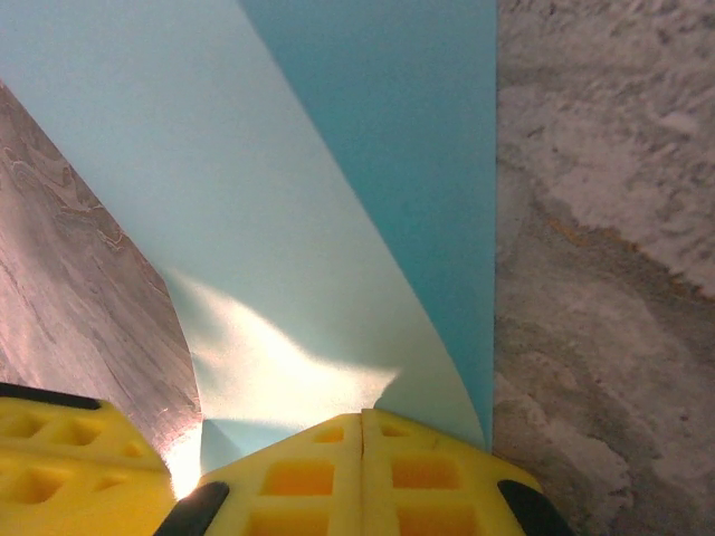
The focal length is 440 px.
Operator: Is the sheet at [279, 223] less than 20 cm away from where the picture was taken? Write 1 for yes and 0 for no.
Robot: 1
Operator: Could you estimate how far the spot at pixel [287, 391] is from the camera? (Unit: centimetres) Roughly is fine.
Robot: around 11 cm
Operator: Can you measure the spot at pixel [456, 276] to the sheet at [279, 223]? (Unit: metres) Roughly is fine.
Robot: around 0.04 m
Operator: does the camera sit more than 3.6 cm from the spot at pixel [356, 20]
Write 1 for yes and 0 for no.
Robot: 1
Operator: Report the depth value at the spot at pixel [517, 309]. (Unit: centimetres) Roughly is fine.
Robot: around 7 cm
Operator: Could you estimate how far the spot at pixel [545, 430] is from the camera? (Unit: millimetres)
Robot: around 68 mm
